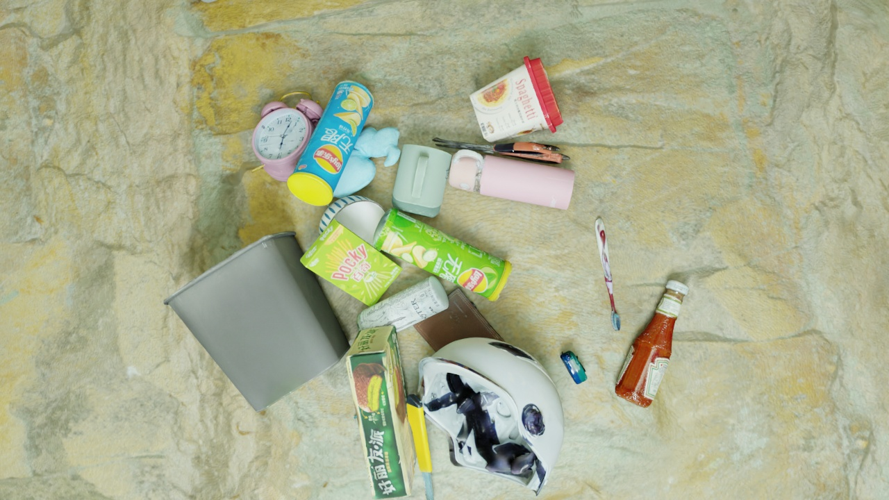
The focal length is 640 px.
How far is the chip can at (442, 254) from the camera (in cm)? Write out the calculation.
Opposite edges: (378, 225), (505, 284)
Physical size across the line of sight ~ 22.4 cm
Size in the image = sqrt((505 - 378)**2 + (284 - 225)**2) = 140 px
Distance = focal length * physical size / size in the image = 640 * 22.4 / 140 = 102.4 cm
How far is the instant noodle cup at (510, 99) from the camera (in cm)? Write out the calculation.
Opposite edges: (476, 117), (551, 90)
Physical size across the line of sight ~ 12.9 cm
Size in the image = sqrt((551 - 476)**2 + (117 - 90)**2) = 80 px
Distance = focal length * physical size / size in the image = 640 * 12.9 / 80 = 103.2 cm
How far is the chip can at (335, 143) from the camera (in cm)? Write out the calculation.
Opposite edges: (362, 85), (304, 202)
Physical size across the line of sight ~ 20.7 cm
Size in the image = sqrt((362 - 304)**2 + (202 - 85)**2) = 131 px
Distance = focal length * physical size / size in the image = 640 * 20.7 / 131 = 101.1 cm
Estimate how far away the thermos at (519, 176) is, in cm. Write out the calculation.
Opposite edges: (450, 167), (572, 191)
Physical size across the line of sight ~ 20.1 cm
Size in the image = sqrt((572 - 450)**2 + (191 - 167)**2) = 124 px
Distance = focal length * physical size / size in the image = 640 * 20.1 / 124 = 103.7 cm
